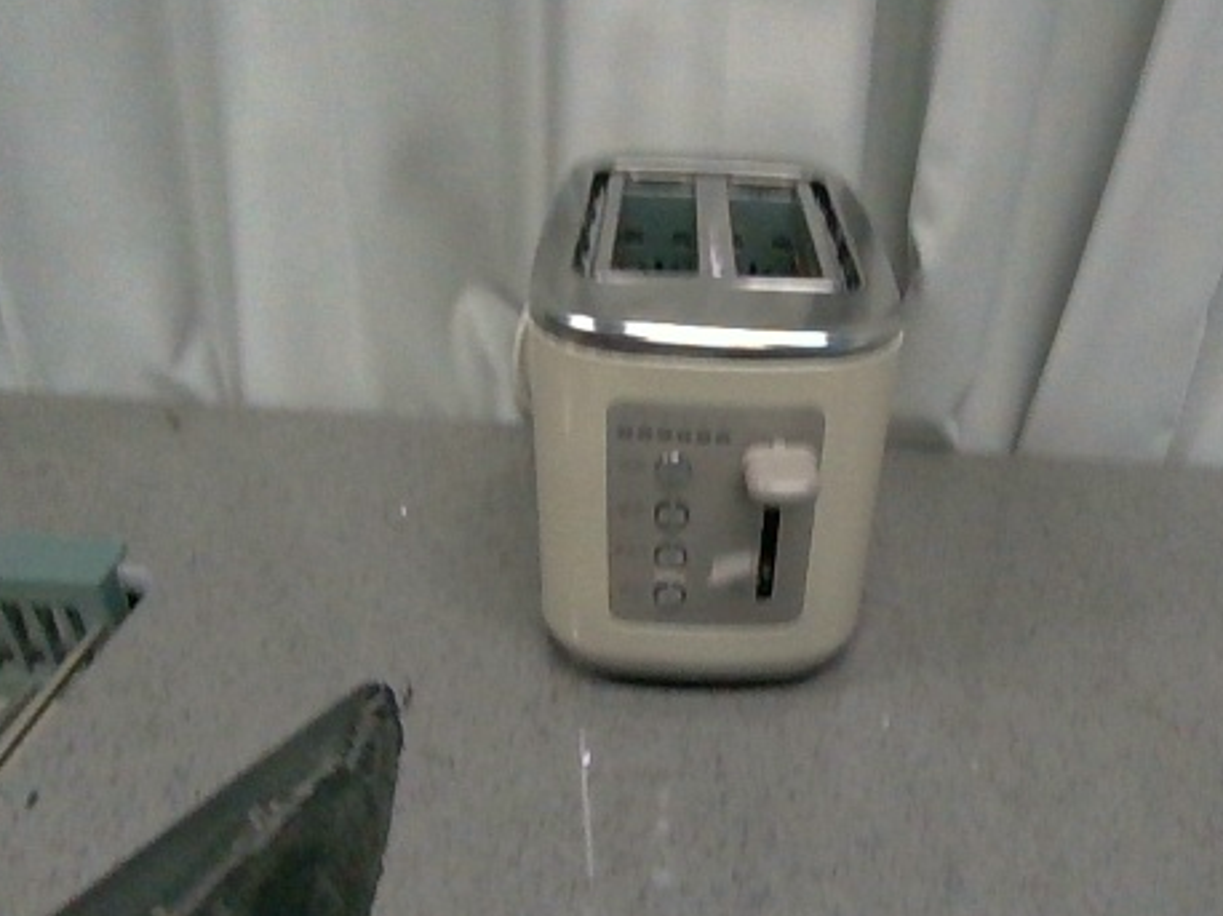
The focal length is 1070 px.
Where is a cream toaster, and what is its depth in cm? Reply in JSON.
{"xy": [708, 351], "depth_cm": 39.6}
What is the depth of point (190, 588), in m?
0.549
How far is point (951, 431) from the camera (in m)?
0.694
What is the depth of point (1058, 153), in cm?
60.8
